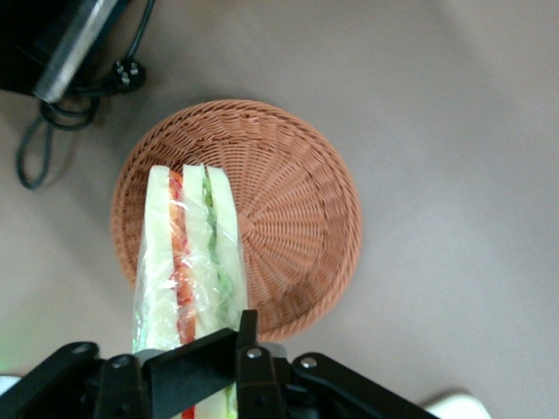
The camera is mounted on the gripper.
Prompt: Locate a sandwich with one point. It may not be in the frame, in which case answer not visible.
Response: [184, 253]

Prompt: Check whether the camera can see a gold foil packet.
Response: nope

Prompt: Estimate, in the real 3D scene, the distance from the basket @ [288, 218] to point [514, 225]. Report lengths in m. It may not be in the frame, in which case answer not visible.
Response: Going straight from the basket @ [288, 218] to point [514, 225] covers 0.282 meters.

